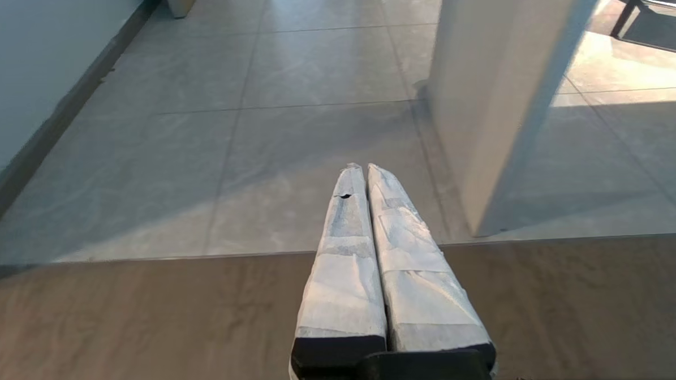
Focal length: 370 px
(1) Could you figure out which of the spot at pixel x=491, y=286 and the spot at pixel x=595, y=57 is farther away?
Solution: the spot at pixel x=595, y=57
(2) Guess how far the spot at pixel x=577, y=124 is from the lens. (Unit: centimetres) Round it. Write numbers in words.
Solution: one hundred twenty-two centimetres
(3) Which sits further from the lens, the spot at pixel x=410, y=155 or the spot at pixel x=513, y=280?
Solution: the spot at pixel x=410, y=155
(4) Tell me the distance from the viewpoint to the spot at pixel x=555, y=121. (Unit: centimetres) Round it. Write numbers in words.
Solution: one hundred twenty-two centimetres
